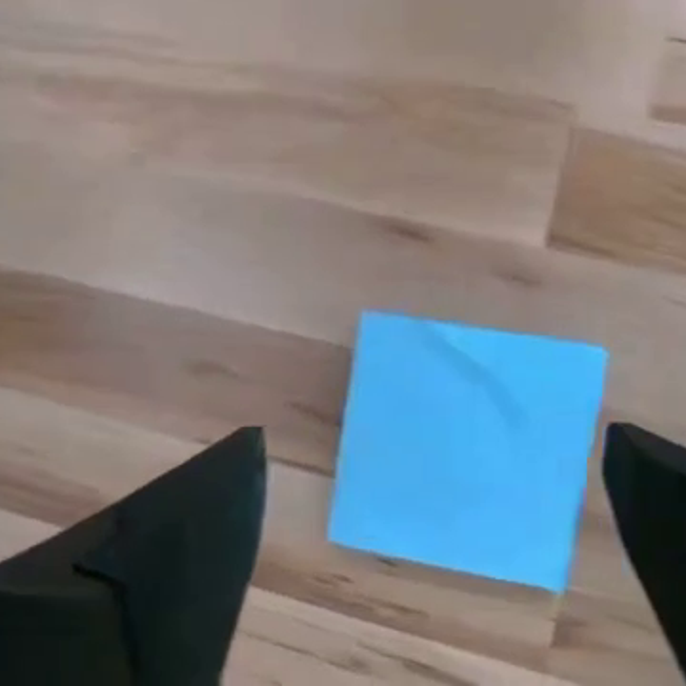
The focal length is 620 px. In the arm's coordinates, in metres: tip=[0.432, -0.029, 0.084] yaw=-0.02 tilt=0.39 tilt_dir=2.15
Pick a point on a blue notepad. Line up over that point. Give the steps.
Blue notepad: pixel (469, 448)
Spot straight below the gripper: (479, 396)
Error right in the image ≈ -0.003 m
Error up in the image ≈ -0.016 m
Image right, in the arm's axes = (cos(yaw), sin(yaw)) = (cos(-0.02), sin(-0.02)) = (1.000, -0.020)
Image up, in the arm's axes = (-sin(yaw), cos(yaw)) = (0.020, 1.000)
Move = error right × image right + error up × image up = -0.003 × (1.000, -0.020) + (-0.016) × (0.020, 1.000) = (-0.003, -0.016) m
Target = tip + move = (0.432, -0.029) + (-0.003, -0.016) = (0.429, -0.045) m
Length of the move = √((-0.003)² + (-0.016)²) = 0.016 m
Lined up before the move (within 0.02 m)? 0.016 < 0.02, so yes
